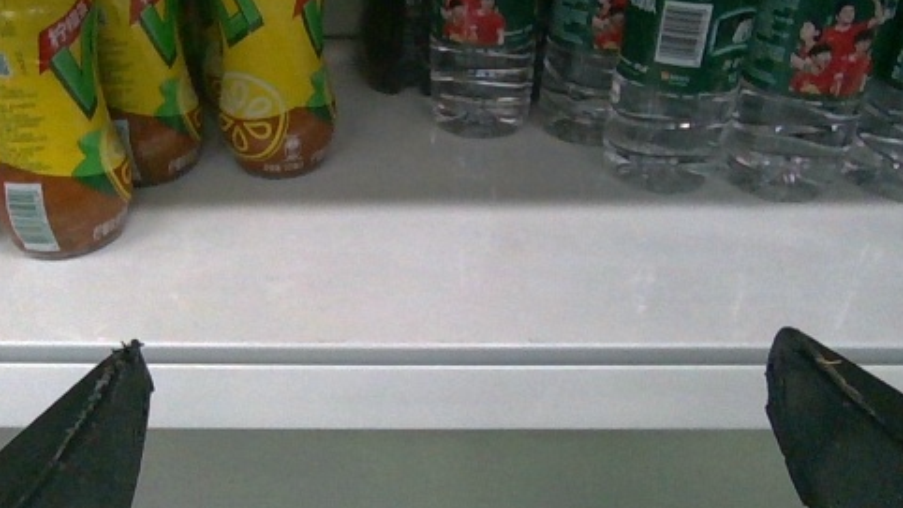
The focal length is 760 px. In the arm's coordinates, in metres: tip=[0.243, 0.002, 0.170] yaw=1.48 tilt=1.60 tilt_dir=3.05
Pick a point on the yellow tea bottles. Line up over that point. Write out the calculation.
Yellow tea bottles: at (34, 23)
Spot straight below the gripper: below the image
Gap right in the image ≈ -0.150 m
Gap up in the image ≈ 0.223 m
Image right, in the arm's axes = (cos(yaw), sin(yaw)) = (cos(1.48), sin(1.48)) = (0.091, 0.996)
Image up, in the arm's axes = (-sin(yaw), cos(yaw)) = (-0.996, 0.091)
Move = gap right * image right + gap up * image up = -0.150 * (0.091, 0.996) + 0.223 * (-0.996, 0.091) = (-0.236, -0.129) m
Goal = tip + move = (0.243, 0.002) + (-0.236, -0.129) = (0.007, -0.127) m
Length of the move = sqrt((-0.236)^2 + (-0.129)^2) = 0.269 m
Lined up already (within 0.02 m)? 0.269 >= 0.02, so no
